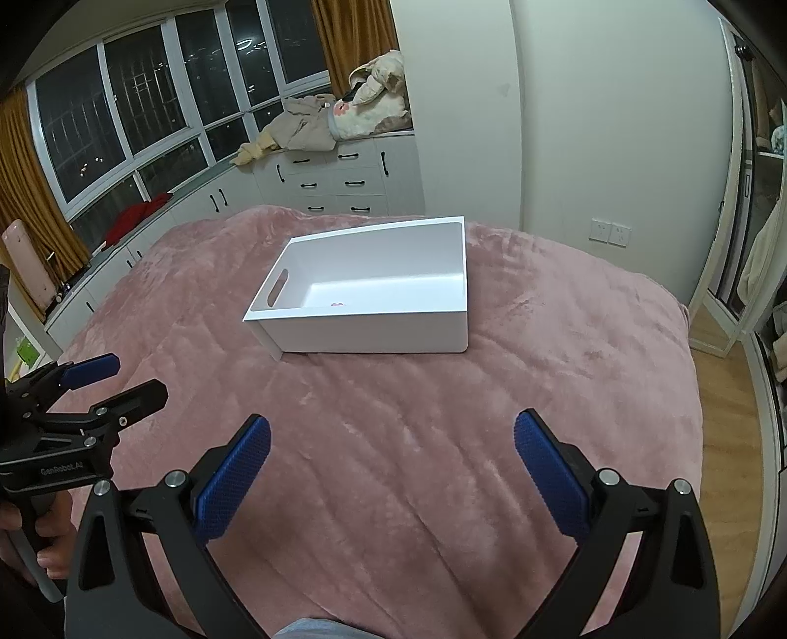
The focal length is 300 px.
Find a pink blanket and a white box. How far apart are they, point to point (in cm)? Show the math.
Pink blanket: pixel (392, 513), depth ≈ 26.6 cm
White box: pixel (381, 287), depth ≈ 49.7 cm
Gap in the image plane ≈ 25.6 cm
Depth gap = 49.7 - 26.6 = 23.1 cm
Distance = √(gap in the image plane² + depth gap²) = √(25.6² + 23.1²) = 34.5 cm
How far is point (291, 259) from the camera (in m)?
0.484
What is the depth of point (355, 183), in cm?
156.4
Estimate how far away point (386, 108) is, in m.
1.142
